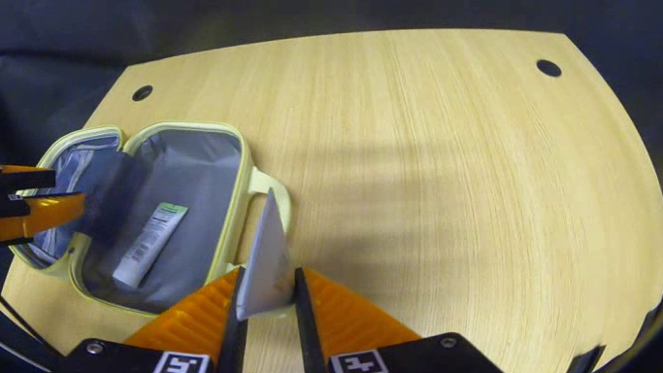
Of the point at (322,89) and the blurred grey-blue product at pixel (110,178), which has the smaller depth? The blurred grey-blue product at pixel (110,178)
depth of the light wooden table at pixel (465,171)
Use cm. 39.7 cm
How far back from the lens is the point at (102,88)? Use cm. 64.0 cm
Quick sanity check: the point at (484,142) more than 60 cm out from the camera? No
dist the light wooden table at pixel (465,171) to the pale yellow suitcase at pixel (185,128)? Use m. 0.397 m
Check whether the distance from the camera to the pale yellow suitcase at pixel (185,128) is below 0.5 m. Yes
